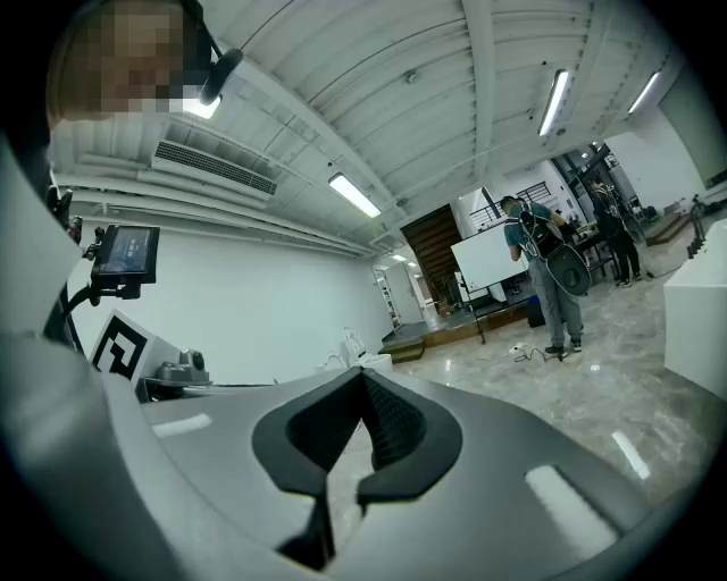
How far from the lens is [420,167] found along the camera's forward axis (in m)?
2.235

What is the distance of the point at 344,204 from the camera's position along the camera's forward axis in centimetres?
261.6

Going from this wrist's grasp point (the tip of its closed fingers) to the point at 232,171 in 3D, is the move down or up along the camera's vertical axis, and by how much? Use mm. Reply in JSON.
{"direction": "up", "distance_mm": 1068}

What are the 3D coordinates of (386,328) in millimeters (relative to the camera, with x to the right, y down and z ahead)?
(587, 1179, 4374)

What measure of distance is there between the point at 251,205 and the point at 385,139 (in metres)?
1.705

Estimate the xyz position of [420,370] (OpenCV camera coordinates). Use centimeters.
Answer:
(85.6, 132.1, 236.1)

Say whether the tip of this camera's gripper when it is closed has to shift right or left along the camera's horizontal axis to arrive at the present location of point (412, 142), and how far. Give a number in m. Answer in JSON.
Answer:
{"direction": "right", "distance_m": 0.614}

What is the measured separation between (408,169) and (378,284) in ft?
10.419

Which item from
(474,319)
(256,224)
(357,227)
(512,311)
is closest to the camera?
(256,224)

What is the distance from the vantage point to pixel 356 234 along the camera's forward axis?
3.764 m

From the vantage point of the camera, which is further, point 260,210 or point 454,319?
point 454,319

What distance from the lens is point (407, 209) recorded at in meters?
3.356

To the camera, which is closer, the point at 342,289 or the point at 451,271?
the point at 342,289

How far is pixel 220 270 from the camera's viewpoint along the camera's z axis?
1.556 m

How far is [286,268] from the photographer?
240.6cm

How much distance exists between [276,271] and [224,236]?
2.694 feet

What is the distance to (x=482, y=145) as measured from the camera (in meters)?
1.773

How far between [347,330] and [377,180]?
2.249 metres

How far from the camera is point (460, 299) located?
14.567 ft

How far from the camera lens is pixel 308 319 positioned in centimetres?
239.5

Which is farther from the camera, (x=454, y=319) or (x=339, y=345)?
(x=454, y=319)

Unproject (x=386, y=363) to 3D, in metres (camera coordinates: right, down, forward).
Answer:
(0.324, 1.162, 2.330)

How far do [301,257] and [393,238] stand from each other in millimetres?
2633

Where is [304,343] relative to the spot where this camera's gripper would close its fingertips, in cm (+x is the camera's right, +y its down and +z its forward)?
(-80.2, 76.1, 208.3)

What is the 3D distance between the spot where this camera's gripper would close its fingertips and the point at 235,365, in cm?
192.9

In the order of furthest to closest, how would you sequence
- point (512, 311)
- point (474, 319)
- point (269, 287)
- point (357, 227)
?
point (357, 227), point (474, 319), point (512, 311), point (269, 287)

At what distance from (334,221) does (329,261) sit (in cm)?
79.7
